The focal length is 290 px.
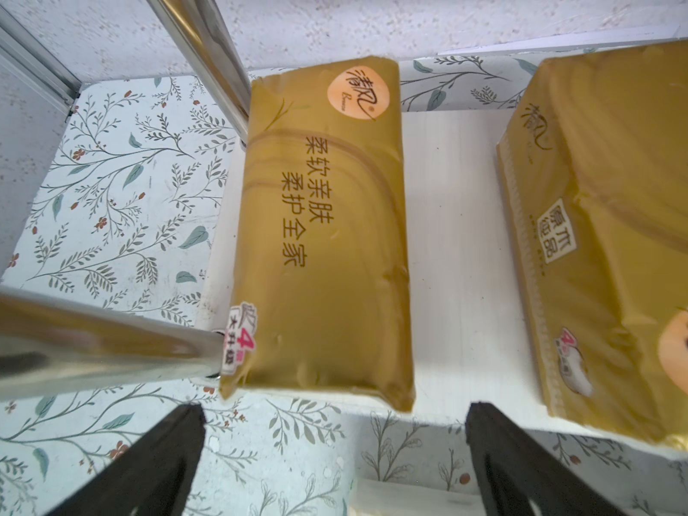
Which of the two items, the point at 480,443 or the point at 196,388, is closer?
the point at 480,443

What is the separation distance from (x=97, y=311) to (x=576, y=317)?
0.190 metres

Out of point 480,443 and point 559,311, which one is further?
point 559,311

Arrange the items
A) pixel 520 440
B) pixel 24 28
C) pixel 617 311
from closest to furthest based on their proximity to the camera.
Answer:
pixel 520 440 → pixel 617 311 → pixel 24 28

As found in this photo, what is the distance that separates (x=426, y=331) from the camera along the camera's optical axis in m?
0.174

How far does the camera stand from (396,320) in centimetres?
11.0

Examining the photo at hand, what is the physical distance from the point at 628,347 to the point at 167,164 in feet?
1.285

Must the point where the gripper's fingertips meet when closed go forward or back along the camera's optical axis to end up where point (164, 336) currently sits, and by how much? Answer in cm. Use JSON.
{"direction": "forward", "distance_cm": 3.8}

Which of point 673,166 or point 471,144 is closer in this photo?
point 673,166

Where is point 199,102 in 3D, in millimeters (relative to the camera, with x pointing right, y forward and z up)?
(-173, 344, 175)

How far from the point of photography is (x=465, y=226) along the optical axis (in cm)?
18.9

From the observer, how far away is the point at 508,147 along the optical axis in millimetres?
177

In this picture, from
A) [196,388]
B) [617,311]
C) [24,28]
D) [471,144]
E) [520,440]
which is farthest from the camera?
[24,28]

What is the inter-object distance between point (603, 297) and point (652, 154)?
54 millimetres

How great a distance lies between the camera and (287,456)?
0.730ft

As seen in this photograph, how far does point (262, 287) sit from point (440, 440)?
183 mm

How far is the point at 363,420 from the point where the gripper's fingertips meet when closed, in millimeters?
145

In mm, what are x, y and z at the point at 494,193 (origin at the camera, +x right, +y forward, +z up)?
(100, 192, 40)

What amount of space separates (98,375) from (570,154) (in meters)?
0.203

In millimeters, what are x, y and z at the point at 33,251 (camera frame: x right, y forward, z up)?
(-339, 312, 7)

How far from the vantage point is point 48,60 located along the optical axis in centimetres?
37.4

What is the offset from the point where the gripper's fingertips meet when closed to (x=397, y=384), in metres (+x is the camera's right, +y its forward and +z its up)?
(0.020, 0.007, 0.008)

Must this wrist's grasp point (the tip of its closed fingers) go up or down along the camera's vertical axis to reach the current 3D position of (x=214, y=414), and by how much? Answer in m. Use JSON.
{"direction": "down", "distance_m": 0.071}

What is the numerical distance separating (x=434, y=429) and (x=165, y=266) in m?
0.276

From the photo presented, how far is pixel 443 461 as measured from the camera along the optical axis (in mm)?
209

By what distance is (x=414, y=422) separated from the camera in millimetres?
218

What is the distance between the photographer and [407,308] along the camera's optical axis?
0.378 feet
